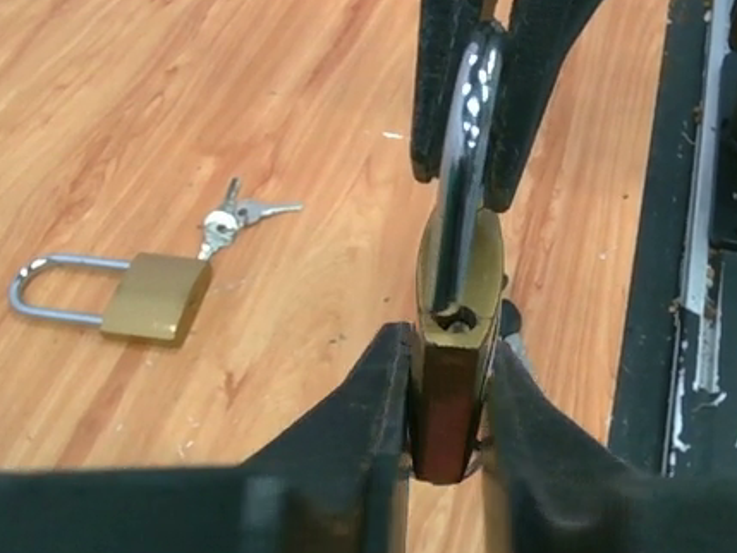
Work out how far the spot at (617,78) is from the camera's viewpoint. About 54.8 centimetres
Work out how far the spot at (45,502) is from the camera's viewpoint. About 3.7 centimetres
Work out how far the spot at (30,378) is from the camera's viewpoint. About 43.5 centimetres
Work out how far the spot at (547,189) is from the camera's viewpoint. About 48.4 centimetres
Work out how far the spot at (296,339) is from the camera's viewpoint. About 43.3 centimetres
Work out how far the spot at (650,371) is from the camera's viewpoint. About 40.1 centimetres
